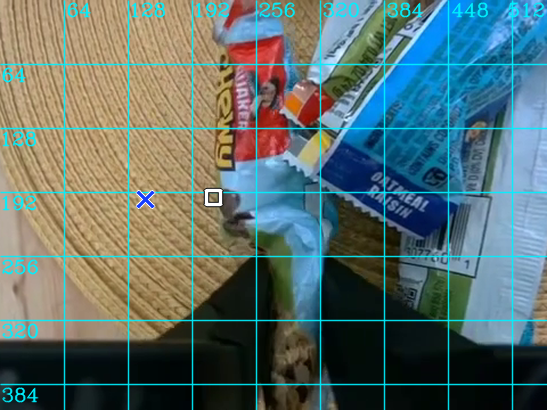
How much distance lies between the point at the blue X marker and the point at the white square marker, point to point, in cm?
approximately 2.5 cm
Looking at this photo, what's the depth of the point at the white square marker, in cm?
approximately 12.7 cm
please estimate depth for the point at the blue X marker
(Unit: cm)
approximately 12.9 cm
